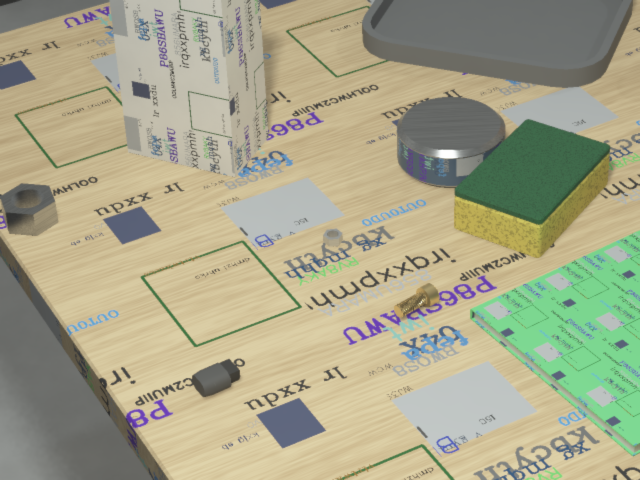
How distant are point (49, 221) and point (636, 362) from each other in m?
0.458

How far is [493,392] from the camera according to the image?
1.178m

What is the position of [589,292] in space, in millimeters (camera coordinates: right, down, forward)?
(190, 37, 1243)

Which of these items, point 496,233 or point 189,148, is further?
point 189,148

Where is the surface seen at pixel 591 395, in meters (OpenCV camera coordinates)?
(0.178, 0.102, 1.157)

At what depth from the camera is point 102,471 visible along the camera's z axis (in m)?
2.219

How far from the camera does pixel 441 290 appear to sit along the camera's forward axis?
4.155 feet

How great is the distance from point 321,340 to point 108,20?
0.496 meters

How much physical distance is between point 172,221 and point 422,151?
199 mm

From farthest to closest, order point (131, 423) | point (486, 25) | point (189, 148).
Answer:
1. point (486, 25)
2. point (189, 148)
3. point (131, 423)

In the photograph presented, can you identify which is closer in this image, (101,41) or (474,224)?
(474,224)

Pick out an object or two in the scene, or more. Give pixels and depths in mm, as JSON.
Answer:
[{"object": "nut", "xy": [29, 209], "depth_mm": 1330}, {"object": "sponge", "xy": [531, 187], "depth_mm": 1300}]

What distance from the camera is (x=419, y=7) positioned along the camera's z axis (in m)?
1.588

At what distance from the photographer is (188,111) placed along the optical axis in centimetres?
137.0

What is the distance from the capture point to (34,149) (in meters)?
1.432

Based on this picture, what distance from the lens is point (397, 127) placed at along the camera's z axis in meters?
1.381

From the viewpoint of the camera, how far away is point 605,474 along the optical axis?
3.649 ft

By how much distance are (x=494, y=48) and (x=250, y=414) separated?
0.496 m
